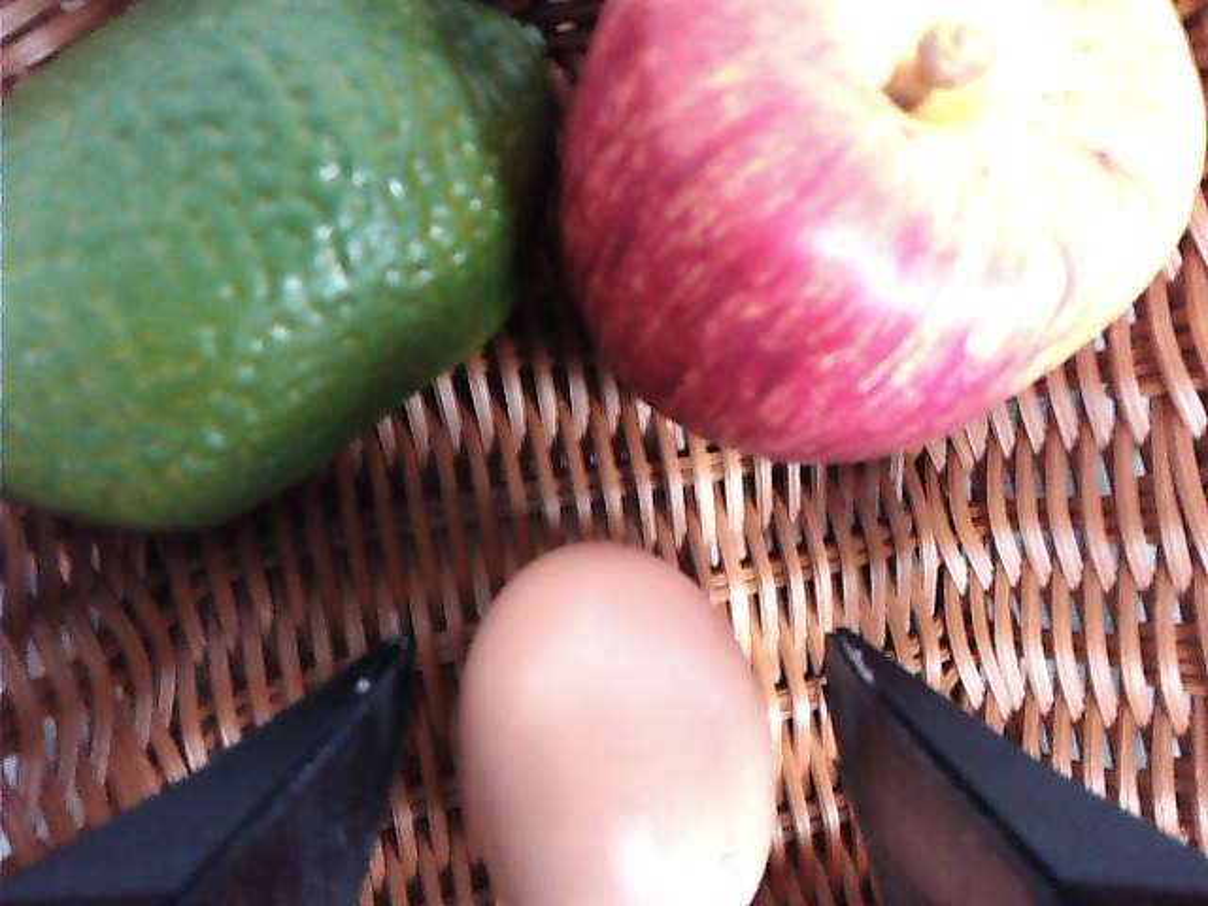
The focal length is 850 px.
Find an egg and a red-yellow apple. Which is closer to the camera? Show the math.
Egg: at (618, 769), depth ≈ 11.0 cm
Red-yellow apple: at (850, 218), depth ≈ 7.8 cm
Comparison: 7.8 < 11.0
Closer: red-yellow apple
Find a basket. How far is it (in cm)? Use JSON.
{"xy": [1022, 557], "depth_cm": 14.3}
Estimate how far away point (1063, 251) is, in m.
0.082
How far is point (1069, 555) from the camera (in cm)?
13.4
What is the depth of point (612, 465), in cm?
14.3
